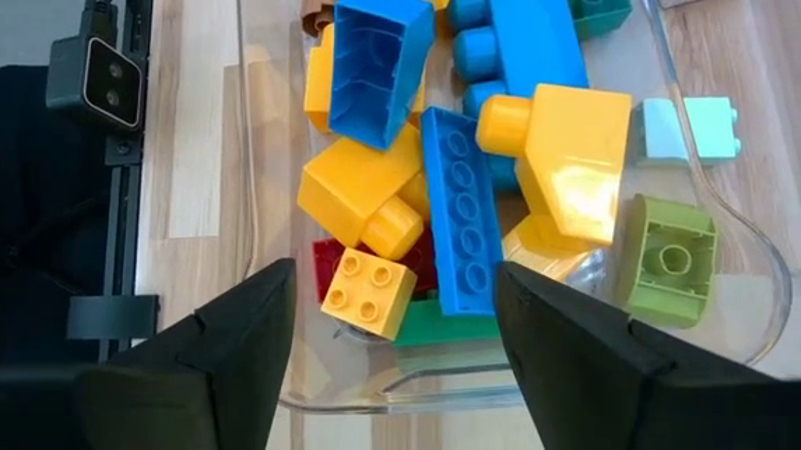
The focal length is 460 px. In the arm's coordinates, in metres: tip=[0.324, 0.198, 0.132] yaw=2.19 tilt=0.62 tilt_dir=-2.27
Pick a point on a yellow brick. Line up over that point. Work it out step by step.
Yellow brick: at (373, 282)
Where the gripper would land: (418, 296)
Offset right in the image ≈ -0.019 m
Offset up in the image ≈ 0.005 m
Image right, in the arm's axes = (cos(yaw), sin(yaw)) = (cos(2.19), sin(2.19)) = (-0.580, 0.814)
Image up, in the arm's axes = (-sin(yaw), cos(yaw)) = (-0.814, -0.580)
Move = offset right × image right + offset up × image up = -0.019 × (-0.580, 0.814) + 0.005 × (-0.814, -0.580) = (0.007, -0.018) m
New position = tip + move = (0.324, 0.198) + (0.007, -0.018) = (0.331, 0.180) m
Length of the move = √(0.007² + (-0.018)²) = 0.019 m
Already lined up (within 0.02 m)? 0.019 < 0.02, so yes
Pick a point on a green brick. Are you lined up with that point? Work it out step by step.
Green brick: at (668, 255)
Where the gripper would land: (418, 296)
Offset right in the image ≈ 0.117 m
Offset up in the image ≈ 0.018 m
Image right, in the arm's axes = (cos(yaw), sin(yaw)) = (cos(2.19), sin(2.19)) = (-0.580, 0.814)
Image up, in the arm's axes = (-sin(yaw), cos(yaw)) = (-0.814, -0.580)
Move = offset right × image right + offset up × image up = 0.117 × (-0.580, 0.814) + 0.018 × (-0.814, -0.580) = (-0.083, 0.085) m
New position = tip + move = (0.324, 0.198) + (-0.083, 0.085) = (0.241, 0.283) m
Length of the move = √((-0.083)² + 0.085²) = 0.119 m
Lined up (within 0.02 m)? 0.119 ≥ 0.02, so no
